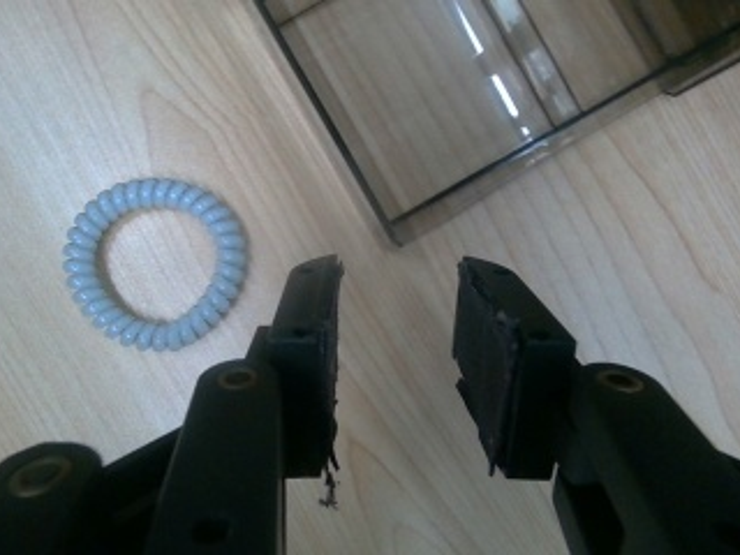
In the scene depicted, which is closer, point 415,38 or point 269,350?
point 269,350

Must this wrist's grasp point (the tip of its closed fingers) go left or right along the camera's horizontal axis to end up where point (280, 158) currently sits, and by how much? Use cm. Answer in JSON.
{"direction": "left", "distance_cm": 3.2}

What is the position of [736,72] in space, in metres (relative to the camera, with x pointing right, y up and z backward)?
(0.121, 0.068, -0.171)

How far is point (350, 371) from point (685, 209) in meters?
0.123

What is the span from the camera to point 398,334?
0.162 m

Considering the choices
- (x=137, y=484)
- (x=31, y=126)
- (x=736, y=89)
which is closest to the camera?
(x=137, y=484)

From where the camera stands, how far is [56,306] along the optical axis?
0.152 m

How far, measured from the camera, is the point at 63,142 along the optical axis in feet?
0.497

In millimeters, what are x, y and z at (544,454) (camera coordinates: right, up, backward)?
(27, -28, -79)

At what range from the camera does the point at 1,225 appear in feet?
0.492

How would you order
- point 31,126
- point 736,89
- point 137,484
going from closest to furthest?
point 137,484, point 31,126, point 736,89

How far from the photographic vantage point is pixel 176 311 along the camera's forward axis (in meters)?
0.155

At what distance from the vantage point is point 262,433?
6.0 centimetres

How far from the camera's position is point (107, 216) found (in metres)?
0.150

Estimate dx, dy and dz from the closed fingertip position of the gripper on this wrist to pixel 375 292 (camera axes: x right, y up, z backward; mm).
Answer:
(-2, 2, -48)

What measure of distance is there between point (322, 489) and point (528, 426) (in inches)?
4.00

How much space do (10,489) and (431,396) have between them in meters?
0.126

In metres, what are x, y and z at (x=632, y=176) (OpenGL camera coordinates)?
(0.086, 0.033, -0.168)

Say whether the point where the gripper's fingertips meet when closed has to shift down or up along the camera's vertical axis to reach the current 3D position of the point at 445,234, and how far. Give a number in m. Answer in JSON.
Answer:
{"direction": "up", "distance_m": 0.020}

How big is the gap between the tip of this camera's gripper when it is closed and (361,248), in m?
0.050

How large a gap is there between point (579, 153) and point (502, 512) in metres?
0.120

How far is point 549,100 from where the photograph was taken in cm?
16.5

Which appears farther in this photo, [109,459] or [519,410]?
[109,459]

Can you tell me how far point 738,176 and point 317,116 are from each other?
14.1 cm

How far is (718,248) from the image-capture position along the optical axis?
0.171 meters

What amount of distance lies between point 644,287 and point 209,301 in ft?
0.461
